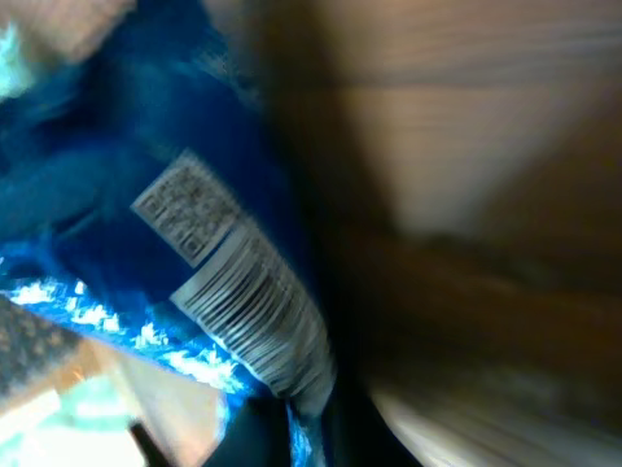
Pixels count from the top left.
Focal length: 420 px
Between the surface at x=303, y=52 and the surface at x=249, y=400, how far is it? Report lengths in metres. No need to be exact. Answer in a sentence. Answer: The Euclidean distance from the surface at x=249, y=400 to the surface at x=303, y=52 measures 0.06 meters.
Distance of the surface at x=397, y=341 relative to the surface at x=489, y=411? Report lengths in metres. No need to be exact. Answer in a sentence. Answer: The 3D distance between the surface at x=489, y=411 and the surface at x=397, y=341 comes to 0.02 meters.
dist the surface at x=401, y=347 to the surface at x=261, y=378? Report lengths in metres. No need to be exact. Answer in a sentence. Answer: The direct distance between the surface at x=401, y=347 and the surface at x=261, y=378 works out to 0.03 meters.
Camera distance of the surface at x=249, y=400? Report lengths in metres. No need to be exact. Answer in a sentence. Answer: The surface at x=249, y=400 appears at a camera distance of 0.07 meters.
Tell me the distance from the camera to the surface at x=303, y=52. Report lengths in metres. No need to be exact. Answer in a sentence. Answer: Looking through the camera, the surface at x=303, y=52 is about 0.07 meters away.
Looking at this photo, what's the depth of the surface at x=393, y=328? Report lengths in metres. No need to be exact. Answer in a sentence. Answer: The distance from the camera to the surface at x=393, y=328 is 0.08 meters.
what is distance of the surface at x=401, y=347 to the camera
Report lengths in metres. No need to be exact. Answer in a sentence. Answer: The depth of the surface at x=401, y=347 is 0.08 meters.
